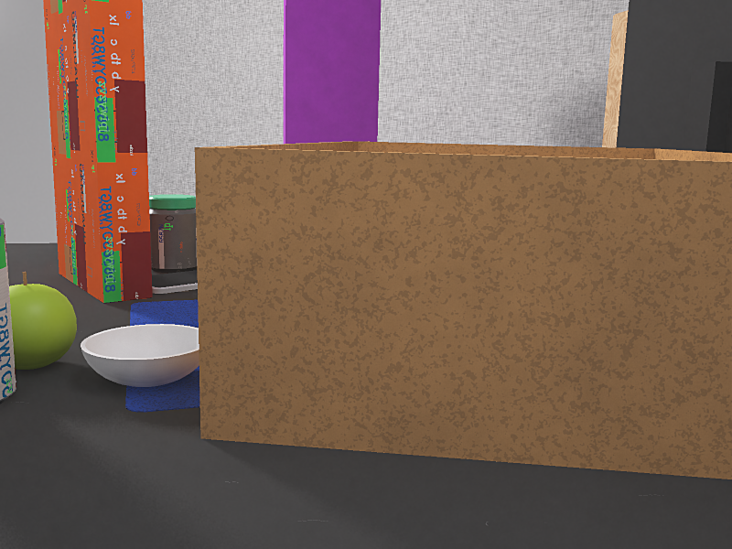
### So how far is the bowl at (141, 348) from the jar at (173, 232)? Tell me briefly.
37.2 cm or so.

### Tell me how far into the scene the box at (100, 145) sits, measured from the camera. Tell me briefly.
Depth: 72.2 cm.

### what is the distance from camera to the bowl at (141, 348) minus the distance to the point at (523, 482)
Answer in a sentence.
The bowl at (141, 348) is farther by 17.4 cm.

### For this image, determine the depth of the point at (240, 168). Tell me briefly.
About 39.4 cm.

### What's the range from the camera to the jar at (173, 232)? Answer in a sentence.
The jar at (173, 232) sits about 90.6 cm away.

